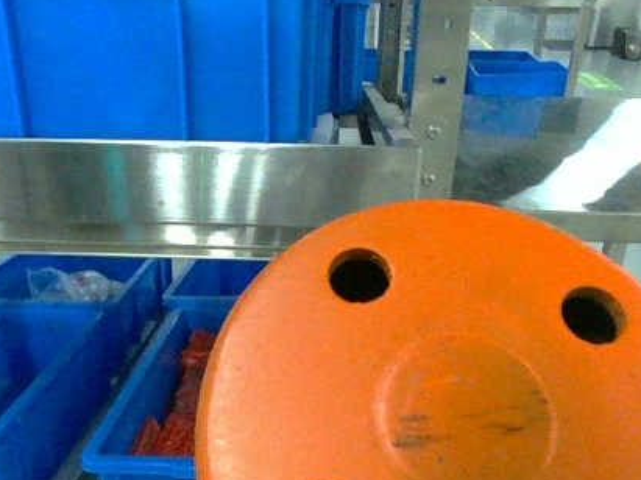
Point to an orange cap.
x=470, y=438
